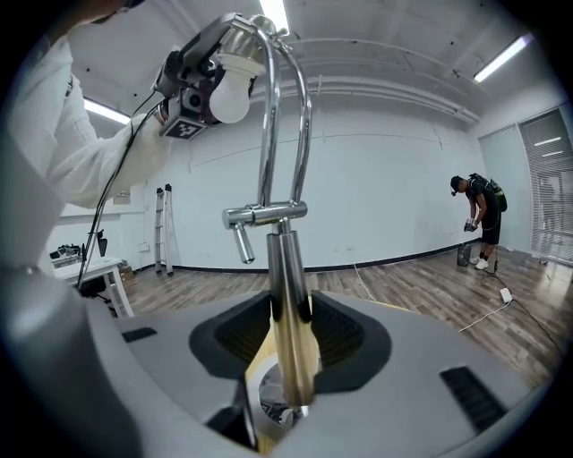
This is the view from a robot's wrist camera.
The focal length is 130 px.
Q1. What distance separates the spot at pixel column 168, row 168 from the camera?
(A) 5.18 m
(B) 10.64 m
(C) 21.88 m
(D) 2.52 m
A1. (D) 2.52 m

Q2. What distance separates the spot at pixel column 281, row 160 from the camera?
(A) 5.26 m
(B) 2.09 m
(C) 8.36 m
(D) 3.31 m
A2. (B) 2.09 m

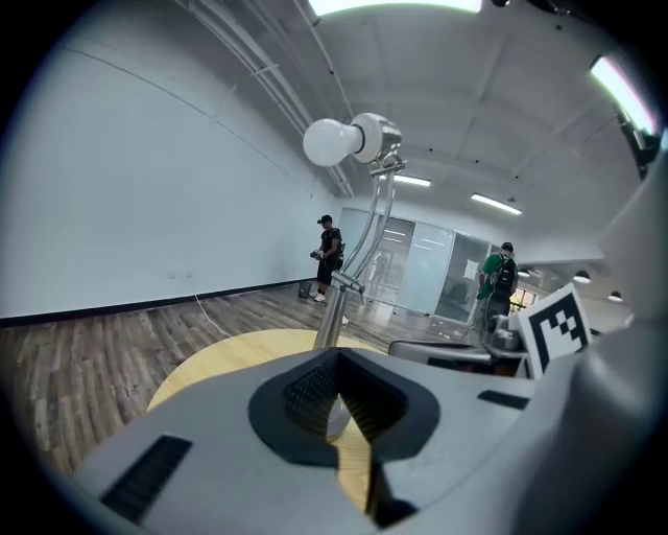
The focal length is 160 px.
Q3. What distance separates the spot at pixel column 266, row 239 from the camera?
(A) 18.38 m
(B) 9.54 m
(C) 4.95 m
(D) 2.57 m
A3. (D) 2.57 m

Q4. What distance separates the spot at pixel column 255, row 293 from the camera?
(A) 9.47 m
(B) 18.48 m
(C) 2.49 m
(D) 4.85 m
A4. (C) 2.49 m

